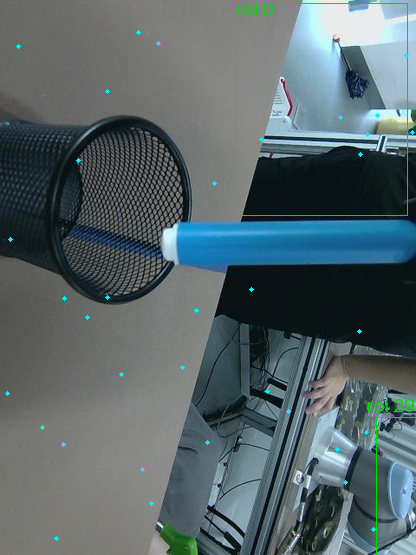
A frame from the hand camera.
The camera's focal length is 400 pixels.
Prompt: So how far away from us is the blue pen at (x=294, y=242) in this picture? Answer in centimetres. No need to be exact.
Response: 12 cm

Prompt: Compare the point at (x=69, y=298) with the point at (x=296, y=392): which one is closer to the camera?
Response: the point at (x=69, y=298)

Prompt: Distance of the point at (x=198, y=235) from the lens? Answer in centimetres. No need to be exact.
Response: 12 cm

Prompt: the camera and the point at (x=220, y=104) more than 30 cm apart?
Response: yes

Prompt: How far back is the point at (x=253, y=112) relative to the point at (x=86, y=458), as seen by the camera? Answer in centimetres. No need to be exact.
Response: 7 cm

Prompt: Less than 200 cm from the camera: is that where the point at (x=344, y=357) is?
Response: yes

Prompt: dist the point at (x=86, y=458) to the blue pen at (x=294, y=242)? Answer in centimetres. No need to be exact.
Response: 32 cm

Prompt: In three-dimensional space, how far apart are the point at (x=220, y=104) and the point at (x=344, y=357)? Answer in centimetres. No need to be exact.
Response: 83 cm

